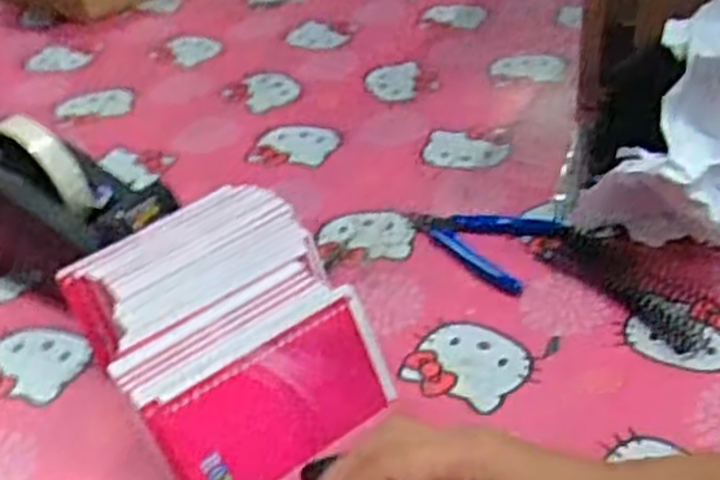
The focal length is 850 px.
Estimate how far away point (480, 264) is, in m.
0.654
